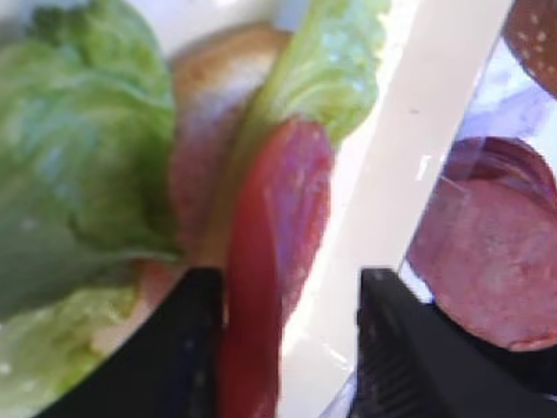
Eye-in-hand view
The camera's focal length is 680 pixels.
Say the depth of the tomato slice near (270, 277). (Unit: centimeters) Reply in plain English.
From the viewpoint of this photo, the tomato slice near (270, 277) is 11.3 cm away.
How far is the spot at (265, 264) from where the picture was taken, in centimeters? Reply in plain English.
The spot at (265, 264) is at a depth of 11.3 cm.
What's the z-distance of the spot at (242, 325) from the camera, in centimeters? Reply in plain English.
The camera sees the spot at (242, 325) at a depth of 11.3 cm.
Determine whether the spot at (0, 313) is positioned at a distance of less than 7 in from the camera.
yes
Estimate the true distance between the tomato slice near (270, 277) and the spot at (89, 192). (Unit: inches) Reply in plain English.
Measured point to point, the tomato slice near (270, 277) and the spot at (89, 192) are 1.2 in apart.
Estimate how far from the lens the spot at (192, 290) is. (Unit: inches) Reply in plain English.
The spot at (192, 290) is at a depth of 4.2 in.
